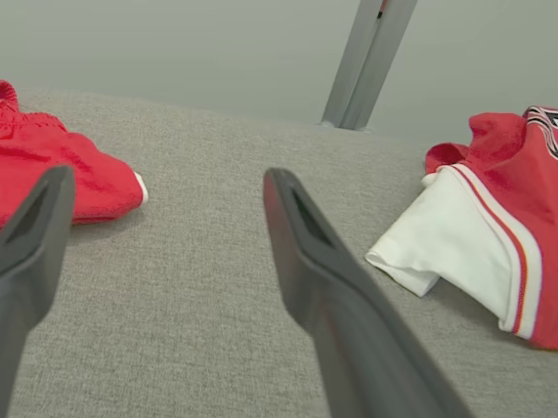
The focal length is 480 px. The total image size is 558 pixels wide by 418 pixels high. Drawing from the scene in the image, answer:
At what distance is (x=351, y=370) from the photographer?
0.235ft

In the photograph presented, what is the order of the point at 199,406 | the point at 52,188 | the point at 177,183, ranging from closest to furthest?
the point at 52,188, the point at 199,406, the point at 177,183

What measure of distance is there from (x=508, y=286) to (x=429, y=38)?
55.4 centimetres

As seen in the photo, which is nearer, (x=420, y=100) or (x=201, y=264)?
(x=201, y=264)

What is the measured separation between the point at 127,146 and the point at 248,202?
4.15 inches

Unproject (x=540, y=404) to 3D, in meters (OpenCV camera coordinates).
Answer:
(0.120, 0.091, 0.269)

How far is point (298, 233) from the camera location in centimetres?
8.9

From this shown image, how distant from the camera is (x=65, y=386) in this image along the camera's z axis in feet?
0.653

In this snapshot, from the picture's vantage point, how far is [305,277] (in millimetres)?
85

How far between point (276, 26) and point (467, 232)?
499 millimetres

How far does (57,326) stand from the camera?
0.218 m

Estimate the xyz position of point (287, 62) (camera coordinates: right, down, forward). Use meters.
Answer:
(0.015, -0.225, 0.741)

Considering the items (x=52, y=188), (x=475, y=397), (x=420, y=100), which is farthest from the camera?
(x=420, y=100)

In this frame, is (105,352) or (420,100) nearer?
(105,352)

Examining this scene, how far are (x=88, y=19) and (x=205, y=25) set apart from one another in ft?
0.583

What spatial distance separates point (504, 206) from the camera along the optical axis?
1.071 ft

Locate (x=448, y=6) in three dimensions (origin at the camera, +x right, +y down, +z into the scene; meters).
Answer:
(0.236, -0.289, 0.729)

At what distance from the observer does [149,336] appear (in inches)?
9.04

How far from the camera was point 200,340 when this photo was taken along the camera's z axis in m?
0.237

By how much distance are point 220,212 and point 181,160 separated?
65 millimetres

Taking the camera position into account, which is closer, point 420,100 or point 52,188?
point 52,188

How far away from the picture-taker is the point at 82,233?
265mm

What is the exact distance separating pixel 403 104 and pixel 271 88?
0.209 meters
